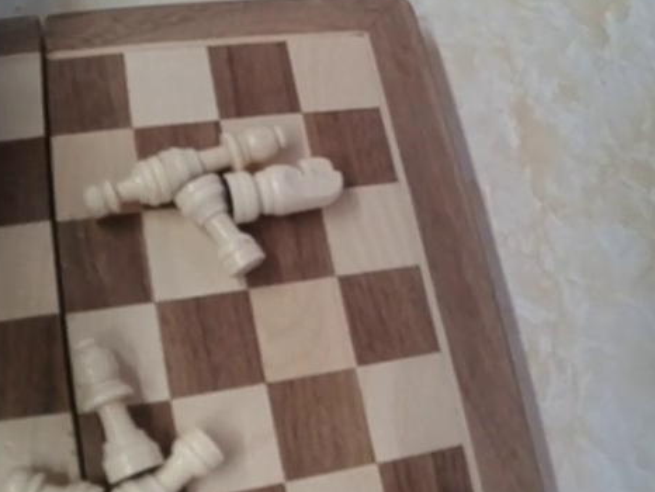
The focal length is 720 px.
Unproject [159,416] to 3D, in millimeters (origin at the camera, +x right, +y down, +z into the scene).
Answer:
(-50, 51, 210)

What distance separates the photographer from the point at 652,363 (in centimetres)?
27.9

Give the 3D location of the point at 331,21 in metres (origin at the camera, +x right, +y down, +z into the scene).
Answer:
(0.001, -0.086, 0.269)

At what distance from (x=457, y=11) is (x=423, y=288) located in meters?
0.145

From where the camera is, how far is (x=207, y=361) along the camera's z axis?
0.218m

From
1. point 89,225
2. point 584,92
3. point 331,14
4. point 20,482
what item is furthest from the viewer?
point 584,92

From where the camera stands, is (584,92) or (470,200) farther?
(584,92)

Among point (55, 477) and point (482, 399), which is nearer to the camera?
point (55, 477)

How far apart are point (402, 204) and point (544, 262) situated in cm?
7.3

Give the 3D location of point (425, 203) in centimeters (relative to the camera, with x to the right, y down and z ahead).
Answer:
(3.5, -1.5, 25.2)

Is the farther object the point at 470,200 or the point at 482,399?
the point at 470,200

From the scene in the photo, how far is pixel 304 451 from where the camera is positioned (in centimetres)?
21.6

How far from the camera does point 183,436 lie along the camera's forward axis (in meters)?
0.202

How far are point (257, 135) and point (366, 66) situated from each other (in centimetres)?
5.9

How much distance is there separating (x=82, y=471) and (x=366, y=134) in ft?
0.487

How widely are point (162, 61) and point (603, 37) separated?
215 mm

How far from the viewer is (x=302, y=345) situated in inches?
8.91

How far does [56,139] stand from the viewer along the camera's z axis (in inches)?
9.07

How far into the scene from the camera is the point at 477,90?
0.304 meters

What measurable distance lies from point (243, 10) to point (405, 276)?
0.383 feet

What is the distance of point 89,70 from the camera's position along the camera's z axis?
0.791 ft

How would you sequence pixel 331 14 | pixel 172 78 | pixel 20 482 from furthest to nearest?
pixel 331 14
pixel 172 78
pixel 20 482

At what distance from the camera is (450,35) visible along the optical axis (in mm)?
311
